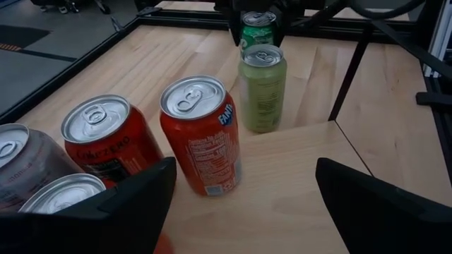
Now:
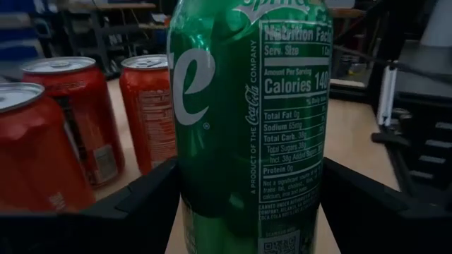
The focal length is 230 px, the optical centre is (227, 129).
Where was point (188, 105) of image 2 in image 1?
moved
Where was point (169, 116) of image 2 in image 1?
[220, 153]
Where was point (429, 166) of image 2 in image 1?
out of view
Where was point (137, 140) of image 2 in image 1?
[188, 171]
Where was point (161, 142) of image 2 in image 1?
[213, 173]
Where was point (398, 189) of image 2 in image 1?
[445, 167]
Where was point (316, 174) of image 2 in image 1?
on the gripper
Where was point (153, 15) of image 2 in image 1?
out of view
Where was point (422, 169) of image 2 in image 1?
out of view
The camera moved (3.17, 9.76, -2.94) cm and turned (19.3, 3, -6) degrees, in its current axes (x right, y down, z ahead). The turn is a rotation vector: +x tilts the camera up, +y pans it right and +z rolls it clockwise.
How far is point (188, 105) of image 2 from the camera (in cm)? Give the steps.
Same point in image 1: it moved, so can't triangulate
Depth ≈ 8.0 cm
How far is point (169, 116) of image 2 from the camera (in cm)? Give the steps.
Same point in image 1: (220, 153)
Lens distortion: small
With the camera's turn undone = (220, 153) rotated by (-19.3, -3, 6) degrees = (199, 236)
Shift in y = 236 - 116 = 120 px
Pixels from centre = 236 - 129 = 107 px
Depth = (focal length × move down - pixels from centre × move ahead) / shift = (230 × 9.76 - 107 × (-2.94)) / 120 = (2244.8 - (-314.58)) / 120 = 2559.38 / 120 = 21.3 cm
